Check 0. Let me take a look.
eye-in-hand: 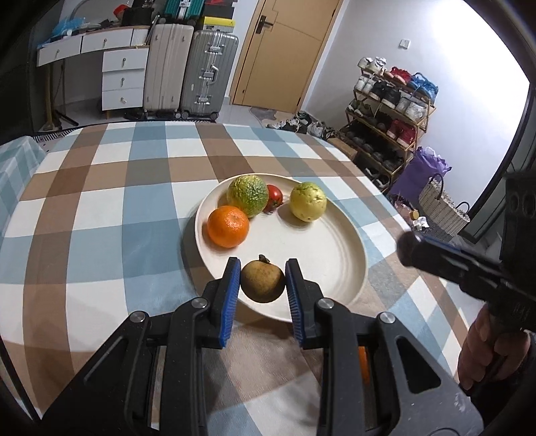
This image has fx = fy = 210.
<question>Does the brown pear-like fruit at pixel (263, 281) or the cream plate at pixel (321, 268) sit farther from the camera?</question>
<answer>cream plate</answer>
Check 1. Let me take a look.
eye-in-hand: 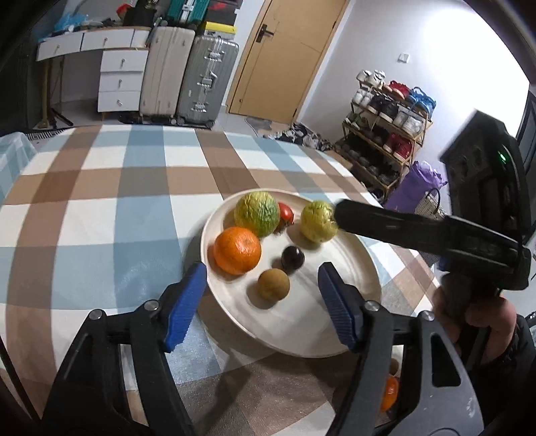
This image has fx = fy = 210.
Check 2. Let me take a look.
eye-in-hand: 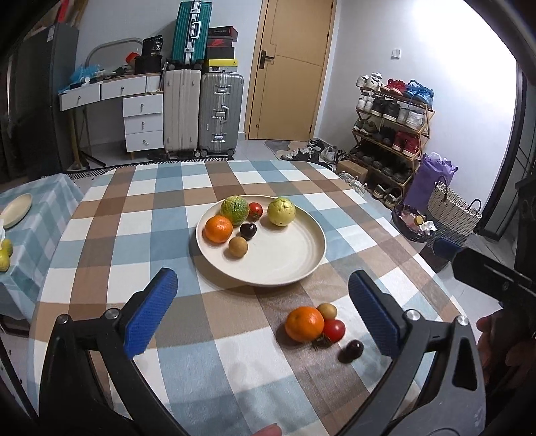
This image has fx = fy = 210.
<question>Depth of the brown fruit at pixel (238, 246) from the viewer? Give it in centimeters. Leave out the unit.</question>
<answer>28.1</answer>
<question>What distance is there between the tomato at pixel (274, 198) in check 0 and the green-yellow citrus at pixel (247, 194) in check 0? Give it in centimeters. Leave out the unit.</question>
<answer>4.7</answer>
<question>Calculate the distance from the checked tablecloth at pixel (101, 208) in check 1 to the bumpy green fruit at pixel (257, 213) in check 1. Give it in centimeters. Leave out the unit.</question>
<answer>17.2</answer>
